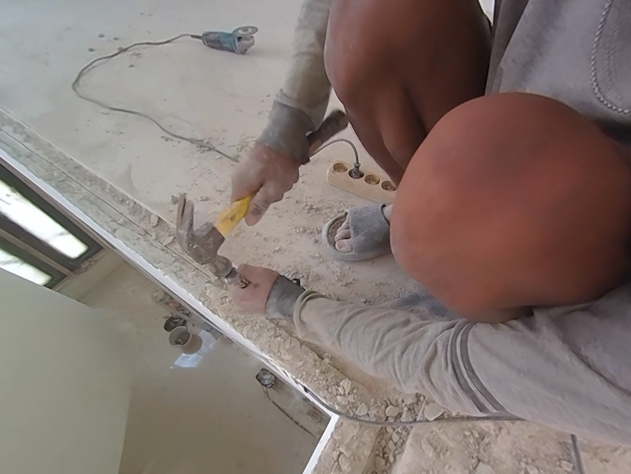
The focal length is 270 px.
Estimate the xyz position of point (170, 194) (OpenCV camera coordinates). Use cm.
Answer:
(-38.0, -11.1, 71.1)

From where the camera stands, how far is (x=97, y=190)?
2.548 ft

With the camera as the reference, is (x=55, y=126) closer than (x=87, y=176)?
No

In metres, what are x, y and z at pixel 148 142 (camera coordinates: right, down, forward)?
(-0.511, -0.288, 0.830)

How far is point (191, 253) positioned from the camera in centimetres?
33.6

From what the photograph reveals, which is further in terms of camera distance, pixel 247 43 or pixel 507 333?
pixel 247 43

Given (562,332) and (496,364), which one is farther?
(496,364)

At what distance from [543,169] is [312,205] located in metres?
0.57

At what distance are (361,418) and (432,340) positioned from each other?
25.0 cm

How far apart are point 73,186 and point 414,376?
1.01 meters

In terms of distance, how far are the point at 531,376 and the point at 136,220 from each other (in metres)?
0.82

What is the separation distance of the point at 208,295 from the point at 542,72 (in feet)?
1.97

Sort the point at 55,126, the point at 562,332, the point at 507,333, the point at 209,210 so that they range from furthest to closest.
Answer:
the point at 55,126 > the point at 209,210 > the point at 507,333 > the point at 562,332

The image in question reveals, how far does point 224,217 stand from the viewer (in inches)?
14.10

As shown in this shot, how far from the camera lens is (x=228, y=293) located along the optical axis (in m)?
0.58

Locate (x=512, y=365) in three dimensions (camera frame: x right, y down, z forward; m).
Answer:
(0.148, 0.096, 0.204)

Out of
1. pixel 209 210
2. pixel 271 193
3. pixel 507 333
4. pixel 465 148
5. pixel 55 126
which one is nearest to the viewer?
pixel 465 148

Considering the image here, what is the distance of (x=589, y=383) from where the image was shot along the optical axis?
15.6cm

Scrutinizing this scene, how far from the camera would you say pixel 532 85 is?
21.0 centimetres

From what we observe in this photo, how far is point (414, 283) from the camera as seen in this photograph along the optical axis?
562 mm

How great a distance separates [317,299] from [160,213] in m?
0.50

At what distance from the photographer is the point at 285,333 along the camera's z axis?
52.6 cm

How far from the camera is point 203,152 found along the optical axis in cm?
81.1
